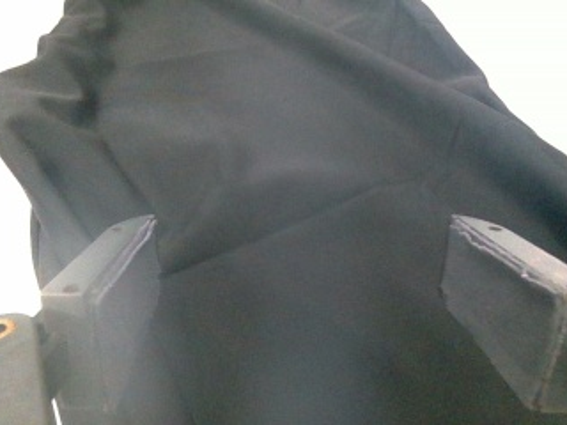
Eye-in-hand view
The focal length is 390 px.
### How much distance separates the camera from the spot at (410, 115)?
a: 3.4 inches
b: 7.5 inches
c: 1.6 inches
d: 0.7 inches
b: 7.5 inches

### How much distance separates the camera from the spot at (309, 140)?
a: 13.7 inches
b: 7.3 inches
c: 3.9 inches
b: 7.3 inches

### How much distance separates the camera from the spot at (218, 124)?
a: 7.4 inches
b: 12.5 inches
a: 7.4 inches

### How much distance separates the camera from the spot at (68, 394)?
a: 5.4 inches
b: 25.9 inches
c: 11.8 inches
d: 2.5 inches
d: 2.5 inches

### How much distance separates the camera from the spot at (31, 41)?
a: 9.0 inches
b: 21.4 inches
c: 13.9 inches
a: 9.0 inches

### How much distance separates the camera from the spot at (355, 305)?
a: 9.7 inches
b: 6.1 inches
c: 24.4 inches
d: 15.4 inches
b: 6.1 inches

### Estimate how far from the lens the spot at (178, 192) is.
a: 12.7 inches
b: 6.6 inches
b: 6.6 inches

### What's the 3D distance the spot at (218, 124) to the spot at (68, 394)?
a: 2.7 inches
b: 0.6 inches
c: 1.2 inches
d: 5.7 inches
d: 5.7 inches

